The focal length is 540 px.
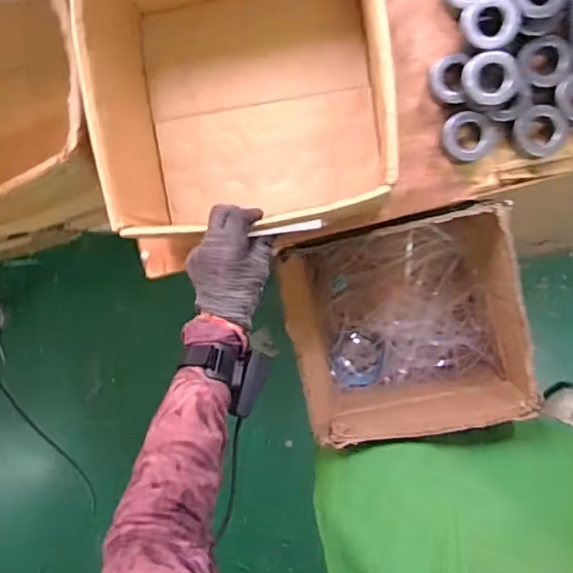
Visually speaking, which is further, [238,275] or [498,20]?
[498,20]

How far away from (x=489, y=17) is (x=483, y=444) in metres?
0.567

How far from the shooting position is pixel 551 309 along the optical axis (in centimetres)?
131.3

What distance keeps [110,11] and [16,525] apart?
163.1cm

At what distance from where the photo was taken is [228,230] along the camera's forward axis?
1.798 feet

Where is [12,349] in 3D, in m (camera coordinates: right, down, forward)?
(-0.796, 0.182, 1.575)

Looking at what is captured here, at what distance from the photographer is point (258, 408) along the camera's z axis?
1442 millimetres

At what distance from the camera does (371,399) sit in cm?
92.9

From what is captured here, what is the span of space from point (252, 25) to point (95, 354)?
44.98 inches

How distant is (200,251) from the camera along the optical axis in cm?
55.2

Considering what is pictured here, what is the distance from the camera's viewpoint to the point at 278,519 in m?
1.453

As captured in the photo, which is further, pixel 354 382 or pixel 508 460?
pixel 354 382

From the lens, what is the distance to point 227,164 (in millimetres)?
742

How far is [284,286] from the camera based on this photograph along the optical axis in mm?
748

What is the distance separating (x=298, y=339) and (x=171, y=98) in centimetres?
37.8

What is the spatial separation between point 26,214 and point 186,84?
12.45 inches

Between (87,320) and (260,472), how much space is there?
2.126 ft

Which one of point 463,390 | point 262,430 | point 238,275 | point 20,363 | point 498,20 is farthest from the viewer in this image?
point 20,363

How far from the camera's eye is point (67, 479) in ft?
5.673

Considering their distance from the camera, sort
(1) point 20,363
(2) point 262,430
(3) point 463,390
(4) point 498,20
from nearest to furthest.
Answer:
(4) point 498,20, (3) point 463,390, (2) point 262,430, (1) point 20,363

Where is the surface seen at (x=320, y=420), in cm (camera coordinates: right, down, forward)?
(5.0, 19.6, 79.2)

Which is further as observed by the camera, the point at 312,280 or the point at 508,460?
the point at 312,280

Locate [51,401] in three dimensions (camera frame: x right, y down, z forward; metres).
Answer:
(-0.714, 0.350, 1.651)
